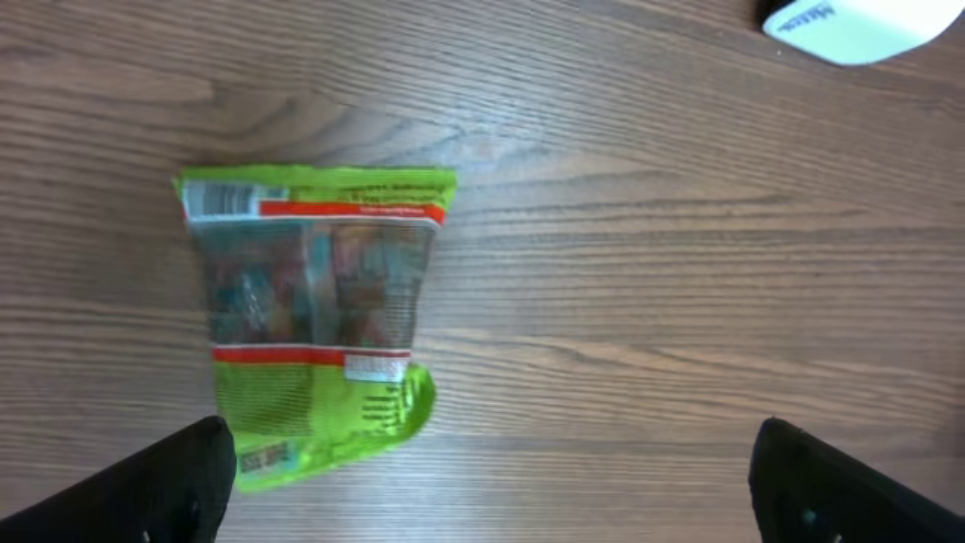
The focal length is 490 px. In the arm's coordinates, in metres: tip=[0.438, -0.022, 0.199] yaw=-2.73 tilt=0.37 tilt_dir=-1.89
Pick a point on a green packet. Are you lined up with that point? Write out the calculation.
Green packet: at (312, 236)
Going straight down, the gripper lands at: (403, 285)
Error right in the picture ≈ -0.042 m
Error up in the picture ≈ 0.023 m
Picture right, in the arm's axes = (cos(yaw), sin(yaw)) = (cos(-2.73), sin(-2.73)) = (-0.916, -0.400)
Picture up, in the arm's axes = (-sin(yaw), cos(yaw)) = (0.400, -0.916)
Move = error right * picture right + error up * picture up = -0.042 * (-0.916, -0.400) + 0.023 * (0.400, -0.916) = (0.048, -0.004) m
Target = tip + move = (0.438, -0.022) + (0.048, -0.004) = (0.486, -0.026) m
Distance to move = sqrt(0.048^2 + (-0.004)^2) = 0.048 m
Lined up (within 0.02 m)? 0.048 >= 0.02, so no
